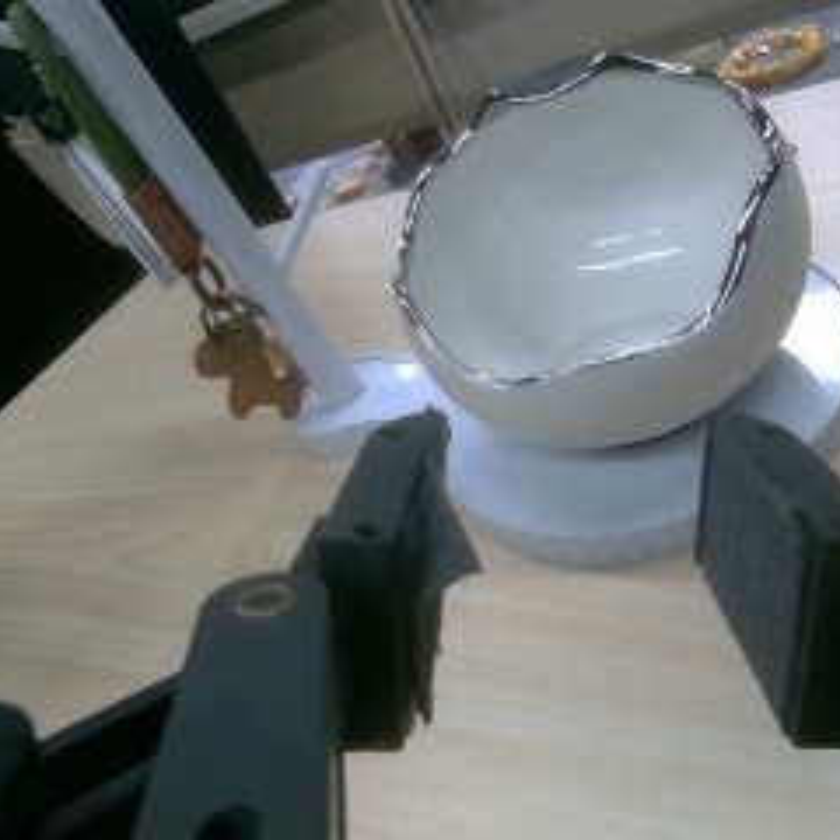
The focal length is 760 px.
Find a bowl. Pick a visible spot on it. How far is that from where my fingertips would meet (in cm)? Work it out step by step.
Where the fingertips would meet: at (565, 479), depth ≈ 11.2 cm
Bowl: at (603, 264), depth ≈ 28.9 cm
Forward = object depth − fingertip depth = 28.9 − 11.2 = 17.7 cm
Right of the fingertips ≈ 2.9 cm
Down from the fingertips ≈ -6.9 cm
Total distance = √(forward² + right² + down²) = √(17.7² + 2.9² + (-6.9)²) = 19.2 cm
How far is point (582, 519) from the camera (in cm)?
24.4
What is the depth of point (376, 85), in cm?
171.3
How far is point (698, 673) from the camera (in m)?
0.206
